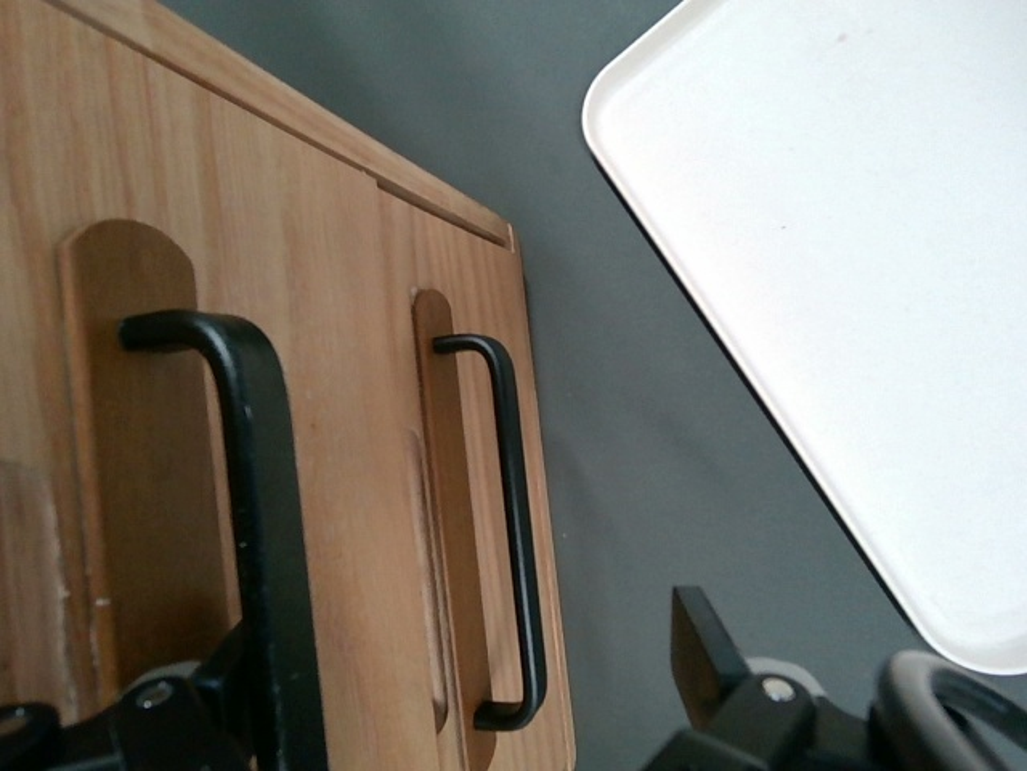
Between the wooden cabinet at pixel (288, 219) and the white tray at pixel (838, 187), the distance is 28.5cm.
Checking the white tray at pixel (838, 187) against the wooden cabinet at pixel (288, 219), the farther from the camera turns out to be the white tray.
